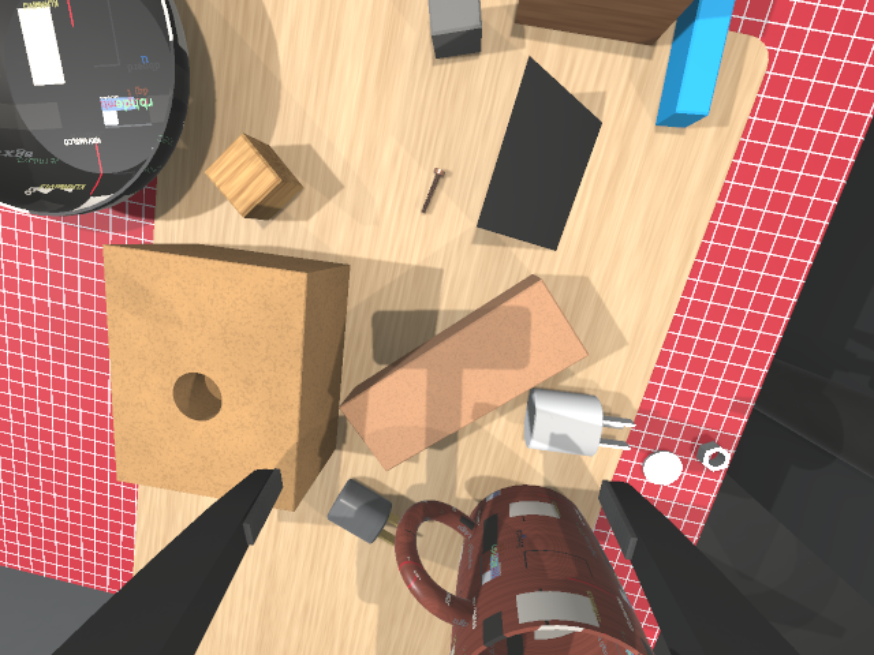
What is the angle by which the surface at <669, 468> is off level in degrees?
0°

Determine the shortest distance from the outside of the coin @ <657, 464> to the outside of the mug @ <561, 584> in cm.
4.2 centimeters

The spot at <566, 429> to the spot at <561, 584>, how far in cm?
6.6 centimeters

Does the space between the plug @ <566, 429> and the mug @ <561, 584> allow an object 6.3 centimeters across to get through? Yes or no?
no

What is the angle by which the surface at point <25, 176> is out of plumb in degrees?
42°

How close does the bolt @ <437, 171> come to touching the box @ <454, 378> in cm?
5.6 centimeters

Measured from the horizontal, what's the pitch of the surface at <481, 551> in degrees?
87°

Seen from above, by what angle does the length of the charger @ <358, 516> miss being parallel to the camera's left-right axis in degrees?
31°

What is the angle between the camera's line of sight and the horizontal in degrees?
77°

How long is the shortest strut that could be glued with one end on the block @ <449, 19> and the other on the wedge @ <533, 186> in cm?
2.6 centimeters

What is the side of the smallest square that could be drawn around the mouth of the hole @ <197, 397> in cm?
2.3 centimeters

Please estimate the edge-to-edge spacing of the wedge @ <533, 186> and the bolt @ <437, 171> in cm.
2.3 centimeters

